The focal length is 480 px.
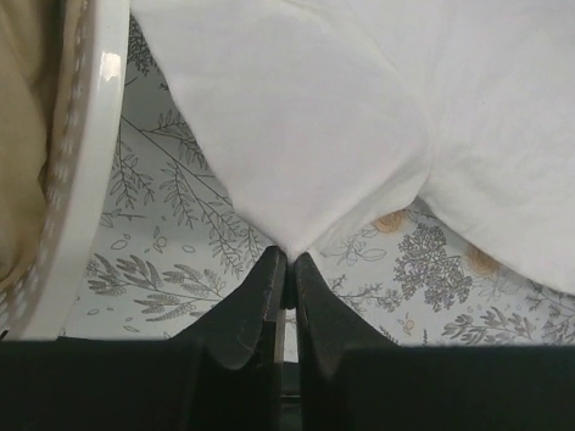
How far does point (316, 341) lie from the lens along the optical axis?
0.08 meters

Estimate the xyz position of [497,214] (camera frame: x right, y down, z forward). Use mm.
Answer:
(168, -1, 378)

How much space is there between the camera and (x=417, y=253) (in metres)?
0.36

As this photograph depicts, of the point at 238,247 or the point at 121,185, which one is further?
the point at 238,247

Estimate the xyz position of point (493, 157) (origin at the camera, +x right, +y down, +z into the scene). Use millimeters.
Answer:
(161, -45, 369)

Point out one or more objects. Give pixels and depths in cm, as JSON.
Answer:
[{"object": "basket", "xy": [94, 127], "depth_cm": 17.8}]

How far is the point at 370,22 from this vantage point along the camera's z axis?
312 millimetres

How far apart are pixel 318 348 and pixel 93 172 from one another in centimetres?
13.7

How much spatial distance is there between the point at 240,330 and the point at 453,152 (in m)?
0.30

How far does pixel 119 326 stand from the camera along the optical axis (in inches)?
10.91

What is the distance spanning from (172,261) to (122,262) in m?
0.03

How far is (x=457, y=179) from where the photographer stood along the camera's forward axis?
1.162ft

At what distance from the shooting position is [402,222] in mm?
349

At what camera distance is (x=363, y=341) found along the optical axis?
0.262 feet

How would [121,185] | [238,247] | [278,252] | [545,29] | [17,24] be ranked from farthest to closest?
[545,29]
[238,247]
[121,185]
[17,24]
[278,252]

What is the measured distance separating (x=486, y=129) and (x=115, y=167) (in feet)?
0.89

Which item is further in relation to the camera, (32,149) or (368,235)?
(368,235)

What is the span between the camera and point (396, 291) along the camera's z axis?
356 mm
